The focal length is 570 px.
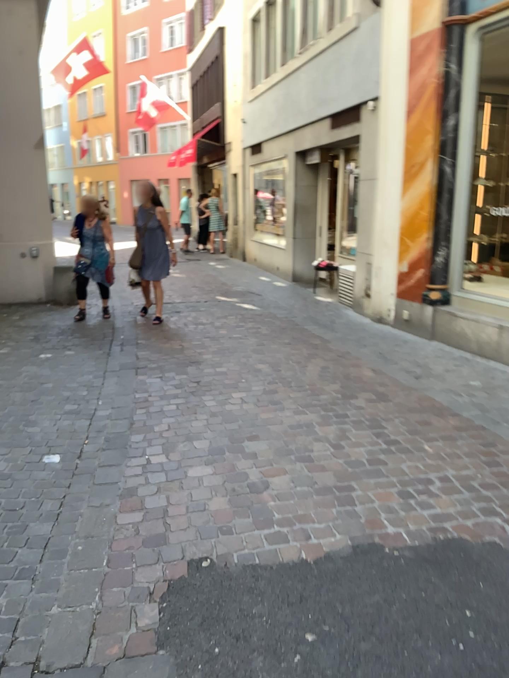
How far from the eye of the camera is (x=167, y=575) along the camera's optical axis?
2160 mm

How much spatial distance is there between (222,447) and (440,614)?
63.0 inches

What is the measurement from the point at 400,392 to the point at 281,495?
1867mm

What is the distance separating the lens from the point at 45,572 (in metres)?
2.21

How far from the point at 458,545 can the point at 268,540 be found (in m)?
0.78

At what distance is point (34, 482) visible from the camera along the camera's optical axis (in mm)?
2889

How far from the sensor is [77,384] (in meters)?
4.45

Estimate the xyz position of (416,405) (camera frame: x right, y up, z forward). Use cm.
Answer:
(113, -48, 402)

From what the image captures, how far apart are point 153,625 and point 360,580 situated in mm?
759

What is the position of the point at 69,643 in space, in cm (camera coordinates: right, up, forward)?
(-60, -99, 184)

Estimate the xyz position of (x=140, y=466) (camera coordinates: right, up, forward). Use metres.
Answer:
(-0.62, -0.70, 3.06)

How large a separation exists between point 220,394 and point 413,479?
170cm

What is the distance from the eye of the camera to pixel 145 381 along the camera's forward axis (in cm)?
453

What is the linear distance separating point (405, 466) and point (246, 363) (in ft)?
7.14

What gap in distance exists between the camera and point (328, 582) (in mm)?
2096

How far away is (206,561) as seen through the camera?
2.24m

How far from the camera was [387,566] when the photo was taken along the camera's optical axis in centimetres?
218

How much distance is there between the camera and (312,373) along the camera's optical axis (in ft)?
15.3
